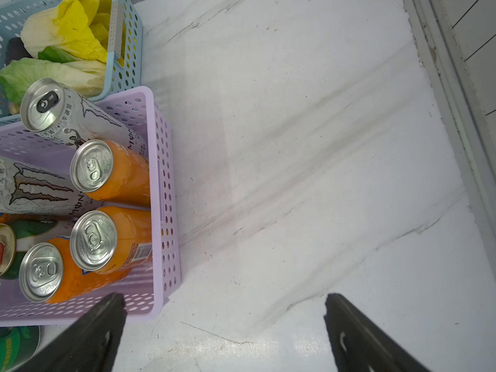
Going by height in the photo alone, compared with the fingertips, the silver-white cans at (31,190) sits higher.
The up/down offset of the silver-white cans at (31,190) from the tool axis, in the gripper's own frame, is 0.021 m down.
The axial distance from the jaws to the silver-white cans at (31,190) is 0.144 m.
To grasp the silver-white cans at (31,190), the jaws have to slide left.
